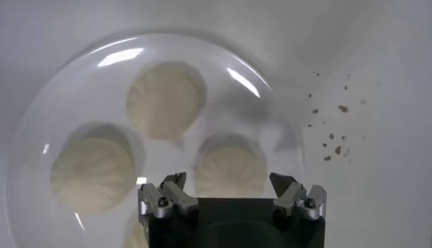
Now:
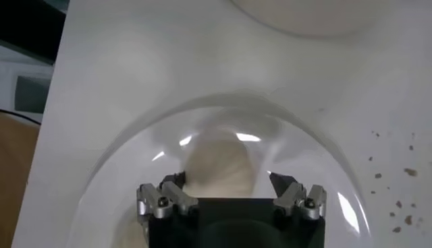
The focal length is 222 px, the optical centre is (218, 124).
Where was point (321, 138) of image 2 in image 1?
[266, 75]
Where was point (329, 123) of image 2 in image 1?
[273, 62]
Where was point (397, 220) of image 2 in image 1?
[329, 149]
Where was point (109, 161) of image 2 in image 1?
[54, 84]
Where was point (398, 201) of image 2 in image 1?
[331, 134]
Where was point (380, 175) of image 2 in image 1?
[317, 111]
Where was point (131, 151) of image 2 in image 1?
[76, 76]
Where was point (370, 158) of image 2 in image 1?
[310, 95]
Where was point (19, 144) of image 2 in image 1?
out of view
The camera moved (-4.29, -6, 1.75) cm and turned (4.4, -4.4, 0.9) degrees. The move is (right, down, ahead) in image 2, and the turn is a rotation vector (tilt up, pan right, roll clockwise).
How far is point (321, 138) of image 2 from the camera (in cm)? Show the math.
In image 1: (266, 75)
Lens distortion: small
Without the rotation = (266, 75) rotated by (-4.4, 4.4, -0.9) degrees = (283, 91)
Parallax in y = 91 − 138 = -47 px
Pixels from centre = 91 − 124 = -33 px
Depth = (focal length × move down − pixels from centre × move ahead) ÷ parallax = (222 × (-6) − (-33) × 1.75) ÷ (-47) = (-1332 − (-57.75)) ÷ (-47) = -1274.25 ÷ (-47) = 27.1 cm
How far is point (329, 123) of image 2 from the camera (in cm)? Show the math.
In image 1: (273, 62)
Lens distortion: small
Without the rotation = (273, 62) rotated by (-4.4, 4.4, -0.9) degrees = (289, 78)
Parallax in y = 78 − 123 = -45 px
Pixels from centre = 78 − 124 = -46 px
Depth = (focal length × move down − pixels from centre × move ahead) ÷ parallax = (222 × (-6) − (-46) × 1.75) ÷ (-45) = (-1332 − (-80.5)) ÷ (-45) = -1251.5 ÷ (-45) = 27.8 cm
